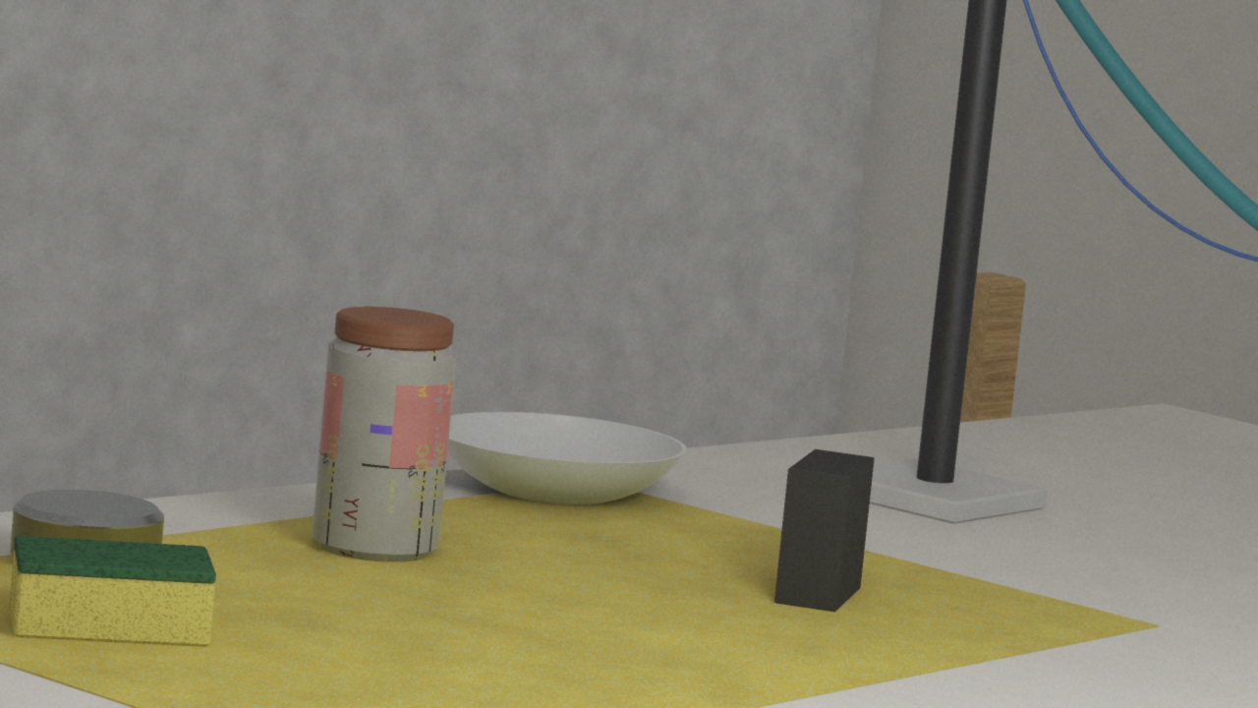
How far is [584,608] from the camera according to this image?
2.36m

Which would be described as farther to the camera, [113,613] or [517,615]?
[517,615]

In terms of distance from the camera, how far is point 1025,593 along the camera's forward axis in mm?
2517

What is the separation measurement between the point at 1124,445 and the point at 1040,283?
2.70 meters

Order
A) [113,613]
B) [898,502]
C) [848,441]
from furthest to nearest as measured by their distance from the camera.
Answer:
[848,441] > [898,502] > [113,613]

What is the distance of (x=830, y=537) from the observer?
240.6 centimetres

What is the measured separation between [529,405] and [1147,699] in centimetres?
340.9

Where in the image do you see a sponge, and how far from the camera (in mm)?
(112, 591), 2161 mm

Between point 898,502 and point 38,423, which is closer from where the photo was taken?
point 898,502

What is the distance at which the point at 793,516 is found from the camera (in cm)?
241.0

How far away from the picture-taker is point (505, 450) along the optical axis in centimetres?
273.8

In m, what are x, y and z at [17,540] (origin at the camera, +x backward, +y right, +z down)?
(-2.202, -0.326, 0.099)

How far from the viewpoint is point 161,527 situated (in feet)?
7.67

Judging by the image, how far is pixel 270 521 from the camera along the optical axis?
98.85 inches

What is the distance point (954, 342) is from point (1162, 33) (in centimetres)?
291.2

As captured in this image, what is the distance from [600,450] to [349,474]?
0.36 meters

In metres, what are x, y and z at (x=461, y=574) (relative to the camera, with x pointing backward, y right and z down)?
(-2.414, -0.098, 0.129)

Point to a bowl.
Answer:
[563,440]

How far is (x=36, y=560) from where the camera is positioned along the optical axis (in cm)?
216.0
